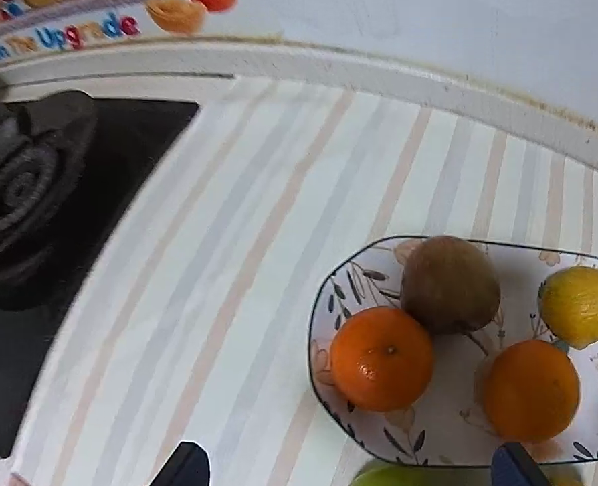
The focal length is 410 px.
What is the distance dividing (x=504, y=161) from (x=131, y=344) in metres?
0.365

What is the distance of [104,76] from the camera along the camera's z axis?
0.520 metres

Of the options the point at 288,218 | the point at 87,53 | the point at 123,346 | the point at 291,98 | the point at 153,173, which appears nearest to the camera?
the point at 123,346

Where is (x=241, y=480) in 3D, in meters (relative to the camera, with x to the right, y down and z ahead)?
(-0.042, 0.153, 0.236)

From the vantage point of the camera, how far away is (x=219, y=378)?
27.5 cm

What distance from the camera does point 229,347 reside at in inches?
11.27

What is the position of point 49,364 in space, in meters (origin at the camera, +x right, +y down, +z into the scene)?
(-0.218, 0.090, 0.296)

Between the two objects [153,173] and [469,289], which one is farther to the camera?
[153,173]

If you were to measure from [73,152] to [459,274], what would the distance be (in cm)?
37.2

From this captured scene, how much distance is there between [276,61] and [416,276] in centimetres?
30.8

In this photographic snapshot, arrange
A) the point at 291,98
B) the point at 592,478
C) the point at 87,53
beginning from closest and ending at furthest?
the point at 592,478 → the point at 291,98 → the point at 87,53

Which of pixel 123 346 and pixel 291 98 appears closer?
pixel 123 346

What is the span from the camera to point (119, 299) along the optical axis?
12.55 inches

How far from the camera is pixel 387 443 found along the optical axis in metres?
0.221

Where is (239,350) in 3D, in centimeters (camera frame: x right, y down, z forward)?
(-4.4, 7.5, 28.5)

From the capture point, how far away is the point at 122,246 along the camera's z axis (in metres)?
0.346

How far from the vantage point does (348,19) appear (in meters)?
0.359

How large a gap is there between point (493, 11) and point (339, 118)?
18.3 centimetres

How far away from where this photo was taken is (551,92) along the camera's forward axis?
0.321 m

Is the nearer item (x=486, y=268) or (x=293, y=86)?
(x=486, y=268)

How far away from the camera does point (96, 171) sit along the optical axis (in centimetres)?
40.1

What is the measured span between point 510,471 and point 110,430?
0.915ft

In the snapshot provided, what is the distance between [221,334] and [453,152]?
0.261m
